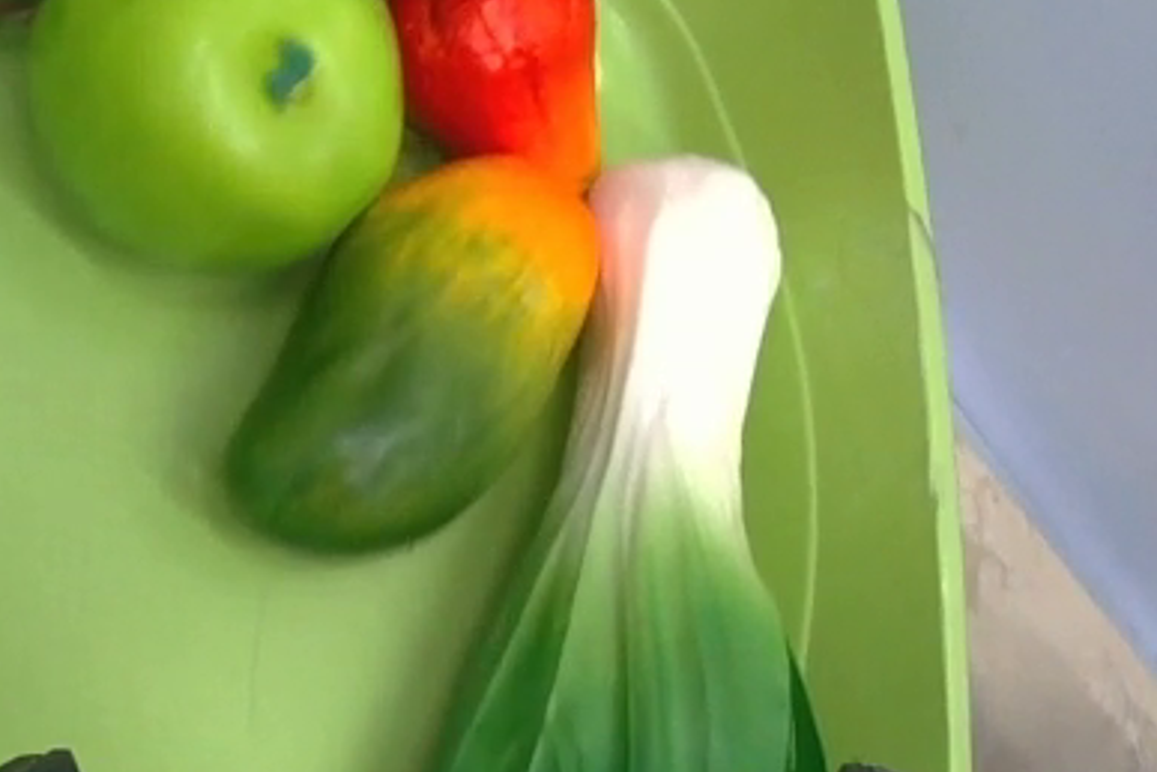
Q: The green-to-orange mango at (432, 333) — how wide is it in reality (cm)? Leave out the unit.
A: 6
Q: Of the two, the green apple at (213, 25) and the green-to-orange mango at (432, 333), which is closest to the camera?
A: green apple
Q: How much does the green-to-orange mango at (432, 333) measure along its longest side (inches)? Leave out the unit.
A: 4
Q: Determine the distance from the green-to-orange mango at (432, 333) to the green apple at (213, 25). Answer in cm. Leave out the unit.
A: 8
